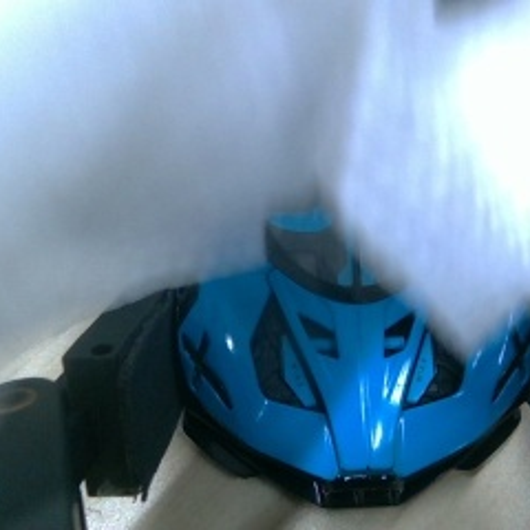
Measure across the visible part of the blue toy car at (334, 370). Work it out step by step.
Actual span ~ 6.5 cm
Opposite edges: (179, 293), (493, 450)
Span in pixels = sqrt((493 - 179)**2 + (450 - 293)**2) = 351 px
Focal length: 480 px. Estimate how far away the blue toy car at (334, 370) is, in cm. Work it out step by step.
Distance from the camera = focal length * actual span / span in pixels = 480 * 6.5 / 351 = 8.9 cm
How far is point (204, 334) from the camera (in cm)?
7.5
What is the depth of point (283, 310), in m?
0.09
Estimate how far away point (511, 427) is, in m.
0.09
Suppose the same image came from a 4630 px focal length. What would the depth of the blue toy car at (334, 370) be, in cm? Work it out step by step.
Distance from the camera = focal length * actual span / span in pixels = 4630 * 6.5 / 351 = 85.7 cm
